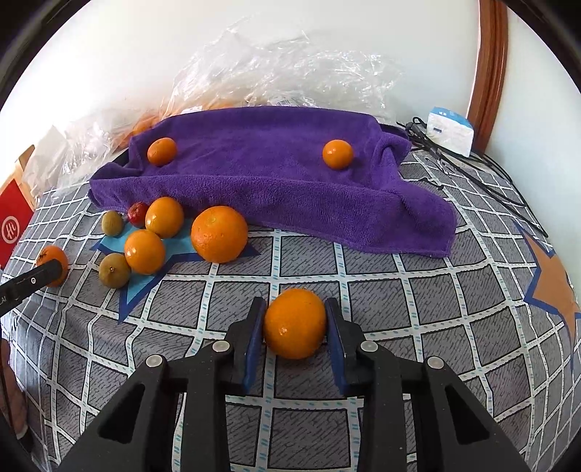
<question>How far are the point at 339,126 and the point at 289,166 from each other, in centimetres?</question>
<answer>~12cm</answer>
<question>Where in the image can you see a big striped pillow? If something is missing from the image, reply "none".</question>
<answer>none</answer>
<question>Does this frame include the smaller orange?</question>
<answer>yes</answer>
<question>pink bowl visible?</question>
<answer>no</answer>
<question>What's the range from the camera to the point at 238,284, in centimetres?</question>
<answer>~14cm</answer>
